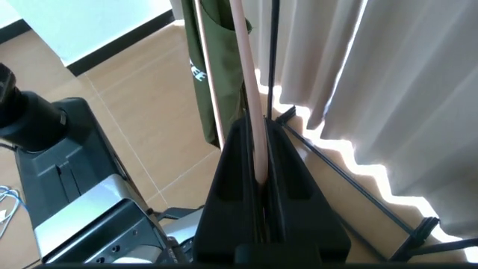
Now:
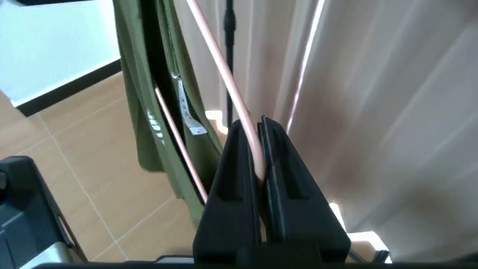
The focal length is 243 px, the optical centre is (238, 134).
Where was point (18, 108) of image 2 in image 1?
[68, 68]
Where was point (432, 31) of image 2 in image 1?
out of view
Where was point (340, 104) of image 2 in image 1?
[403, 50]
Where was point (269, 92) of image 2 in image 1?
[316, 42]
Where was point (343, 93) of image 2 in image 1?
[408, 37]
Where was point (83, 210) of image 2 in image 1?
[130, 162]
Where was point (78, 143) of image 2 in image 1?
[123, 100]
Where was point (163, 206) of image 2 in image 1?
[202, 162]
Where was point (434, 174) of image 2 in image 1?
out of view
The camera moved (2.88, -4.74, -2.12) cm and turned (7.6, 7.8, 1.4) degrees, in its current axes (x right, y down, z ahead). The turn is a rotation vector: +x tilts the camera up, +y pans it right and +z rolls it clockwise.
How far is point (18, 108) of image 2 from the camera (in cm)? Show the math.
In image 1: (68, 68)
Lens distortion: too large to triangulate
Depth ~ 148.4 cm
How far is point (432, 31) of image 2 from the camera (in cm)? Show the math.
In image 1: out of view, so can't triangulate
Depth ~ 44.7 cm
